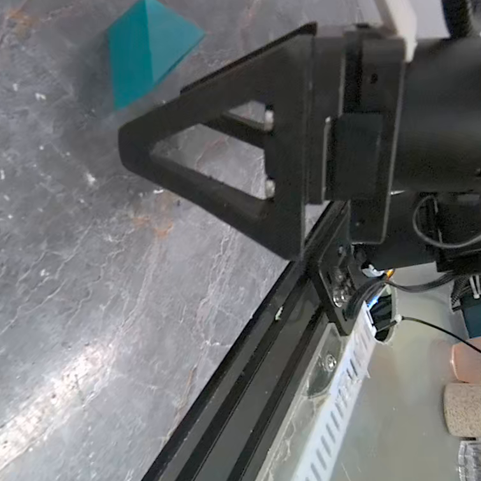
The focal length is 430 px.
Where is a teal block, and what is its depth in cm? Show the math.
Position in the image: (155, 38)
Edge pixels: (111, 77), (177, 13)
Size in the image = √((177 - 111)² + (77 - 13)²) = 92 px
Actual size ≈ 4.2 cm
Depth = focal length · actual size / size in the image = 430 · 4.2 / 92 = 19.6 cm
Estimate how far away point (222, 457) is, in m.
0.228
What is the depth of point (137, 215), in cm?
20.8
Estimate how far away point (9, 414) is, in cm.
15.1
